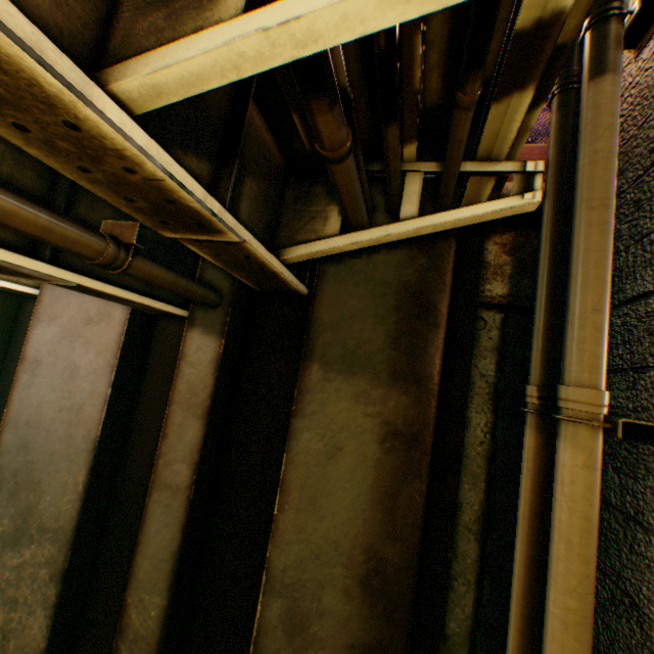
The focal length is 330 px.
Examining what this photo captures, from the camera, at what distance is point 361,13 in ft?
3.74

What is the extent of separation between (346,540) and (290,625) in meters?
0.93

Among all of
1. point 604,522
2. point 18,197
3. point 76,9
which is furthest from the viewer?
point 604,522

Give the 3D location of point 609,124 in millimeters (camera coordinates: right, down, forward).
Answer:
(1716, -1232, 1986)

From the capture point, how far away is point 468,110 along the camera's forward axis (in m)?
1.93

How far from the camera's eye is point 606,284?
6.10ft

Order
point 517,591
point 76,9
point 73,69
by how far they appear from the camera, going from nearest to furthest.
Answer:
point 73,69 → point 76,9 → point 517,591

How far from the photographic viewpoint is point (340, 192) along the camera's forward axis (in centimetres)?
242

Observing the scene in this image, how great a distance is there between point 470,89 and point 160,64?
5.11ft

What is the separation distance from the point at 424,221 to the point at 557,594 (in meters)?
2.56

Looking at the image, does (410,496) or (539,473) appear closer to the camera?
(539,473)

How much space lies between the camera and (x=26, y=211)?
1.78 metres

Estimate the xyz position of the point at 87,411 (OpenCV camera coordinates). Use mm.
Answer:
(-2860, 1006, 3902)

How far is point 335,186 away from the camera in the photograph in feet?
7.75

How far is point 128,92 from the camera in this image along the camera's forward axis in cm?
131

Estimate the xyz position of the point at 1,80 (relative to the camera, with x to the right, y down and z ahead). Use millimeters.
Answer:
(-1134, -860, 1140)

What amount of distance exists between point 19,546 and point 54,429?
4.40 ft

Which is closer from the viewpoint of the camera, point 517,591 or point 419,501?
point 517,591

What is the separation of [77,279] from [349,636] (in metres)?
3.81

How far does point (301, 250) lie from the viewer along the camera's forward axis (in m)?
3.01

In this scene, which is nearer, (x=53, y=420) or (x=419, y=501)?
(x=419, y=501)

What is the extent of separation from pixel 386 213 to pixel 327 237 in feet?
2.78

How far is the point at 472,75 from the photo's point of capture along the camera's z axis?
1717 mm
